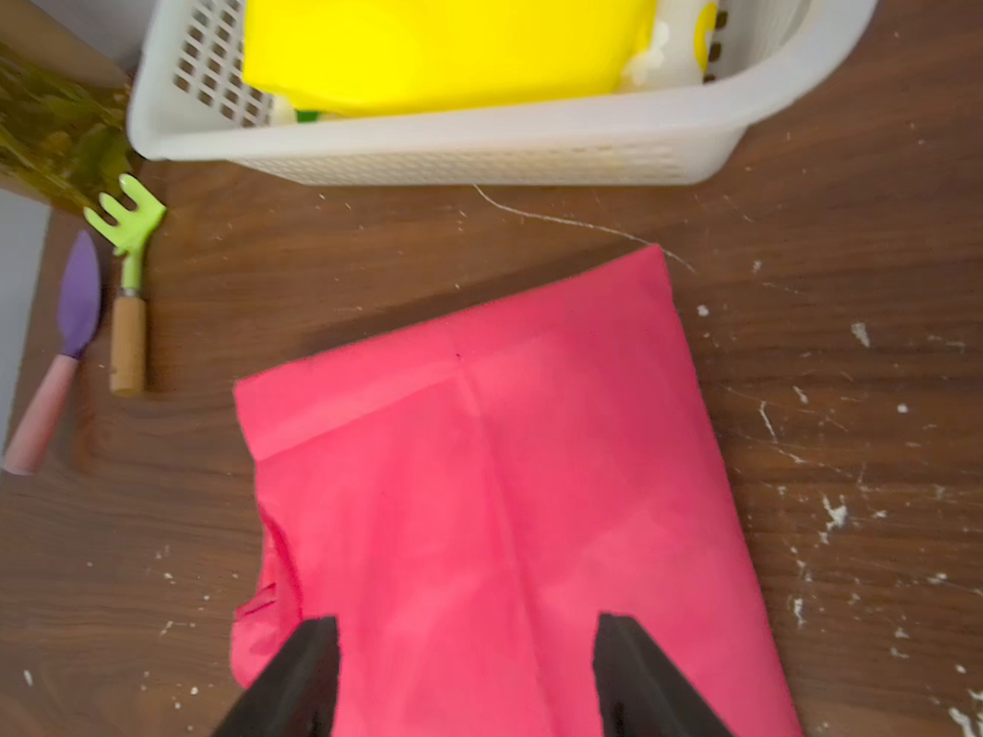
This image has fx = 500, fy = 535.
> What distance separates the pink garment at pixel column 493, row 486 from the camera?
21.0cm
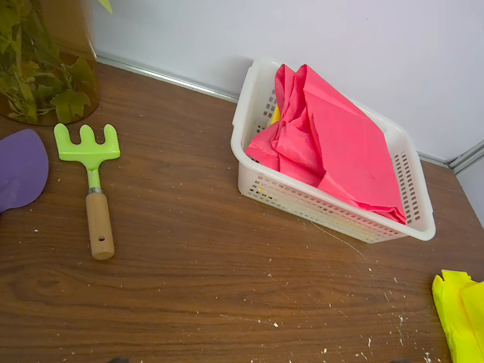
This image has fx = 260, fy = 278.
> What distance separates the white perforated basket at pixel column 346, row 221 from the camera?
42.9cm
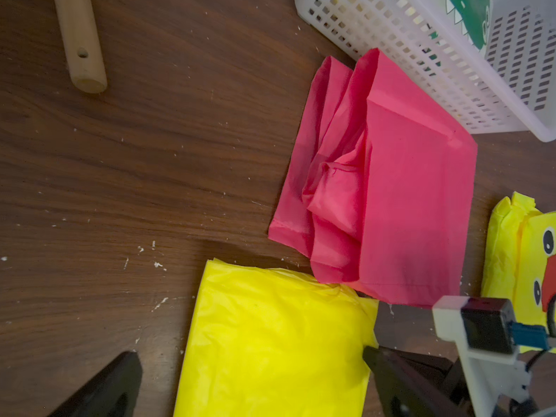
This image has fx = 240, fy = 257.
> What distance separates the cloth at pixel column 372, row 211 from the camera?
24.4cm
